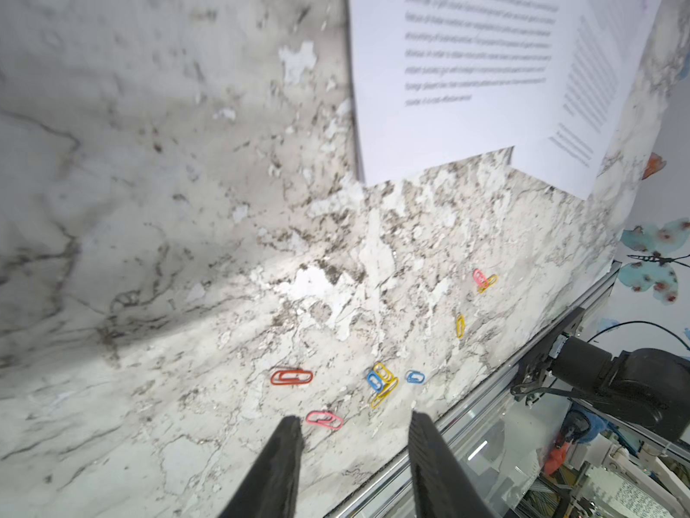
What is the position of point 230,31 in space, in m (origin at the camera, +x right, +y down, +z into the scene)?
(-0.037, -0.068, 0.095)

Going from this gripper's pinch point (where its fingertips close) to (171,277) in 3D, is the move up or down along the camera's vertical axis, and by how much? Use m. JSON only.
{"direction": "up", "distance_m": 0.046}

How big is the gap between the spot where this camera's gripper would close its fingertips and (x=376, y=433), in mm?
150

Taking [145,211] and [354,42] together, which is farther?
[354,42]

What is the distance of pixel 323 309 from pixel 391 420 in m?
0.132

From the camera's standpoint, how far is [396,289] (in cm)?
18.4

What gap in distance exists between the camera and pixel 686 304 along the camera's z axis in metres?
0.524

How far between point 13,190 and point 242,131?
2.47 inches

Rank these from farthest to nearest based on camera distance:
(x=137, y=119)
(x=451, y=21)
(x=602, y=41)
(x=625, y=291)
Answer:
(x=625, y=291) → (x=602, y=41) → (x=451, y=21) → (x=137, y=119)

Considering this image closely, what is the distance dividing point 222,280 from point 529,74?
0.232 metres

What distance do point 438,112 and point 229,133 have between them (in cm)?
11.2

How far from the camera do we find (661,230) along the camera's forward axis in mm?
530

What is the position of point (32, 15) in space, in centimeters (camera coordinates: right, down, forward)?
(-7.5, -5.4, 7.2)

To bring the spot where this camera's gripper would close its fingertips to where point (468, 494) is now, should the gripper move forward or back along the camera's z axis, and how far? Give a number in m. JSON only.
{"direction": "back", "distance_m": 0.039}

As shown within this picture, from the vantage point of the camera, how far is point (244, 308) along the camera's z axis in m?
0.126

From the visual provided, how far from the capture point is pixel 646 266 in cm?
55.6

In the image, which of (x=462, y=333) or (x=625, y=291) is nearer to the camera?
(x=462, y=333)

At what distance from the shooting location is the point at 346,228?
146 millimetres

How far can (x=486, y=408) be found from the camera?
0.351 m

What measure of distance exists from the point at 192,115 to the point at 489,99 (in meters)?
0.171

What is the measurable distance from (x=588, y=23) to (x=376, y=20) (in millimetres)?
215

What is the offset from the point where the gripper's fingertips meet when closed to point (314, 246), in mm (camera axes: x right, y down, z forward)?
(-16, -58, 43)

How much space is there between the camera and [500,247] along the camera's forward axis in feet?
0.818

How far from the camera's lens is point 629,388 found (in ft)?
1.083

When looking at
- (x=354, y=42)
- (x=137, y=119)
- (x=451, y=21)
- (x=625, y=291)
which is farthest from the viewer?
(x=625, y=291)

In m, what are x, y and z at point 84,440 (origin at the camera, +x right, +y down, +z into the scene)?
(-0.094, 0.061, 0.105)

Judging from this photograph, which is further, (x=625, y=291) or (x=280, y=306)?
(x=625, y=291)
